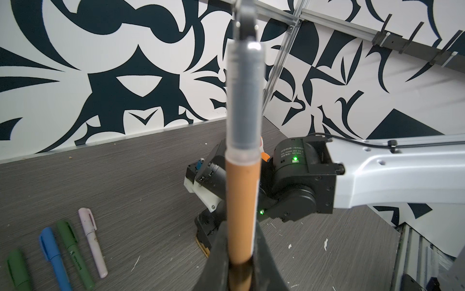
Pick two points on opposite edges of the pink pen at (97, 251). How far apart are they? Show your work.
Actual size: about 13.4 cm
Edges: (83, 207), (106, 276)
Size in the image = sqrt((106 - 83)^2 + (276 - 207)^2) = 73 px
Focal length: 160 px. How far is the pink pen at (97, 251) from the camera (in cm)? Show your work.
Distance = focal length * actual size / size in the image = 160 * 13.4 / 73 = 29.4 cm
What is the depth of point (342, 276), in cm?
38.8
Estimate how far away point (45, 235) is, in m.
0.29
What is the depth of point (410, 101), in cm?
50.6
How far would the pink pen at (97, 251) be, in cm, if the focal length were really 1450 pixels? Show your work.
Distance = focal length * actual size / size in the image = 1450 * 13.4 / 73 = 266.2 cm
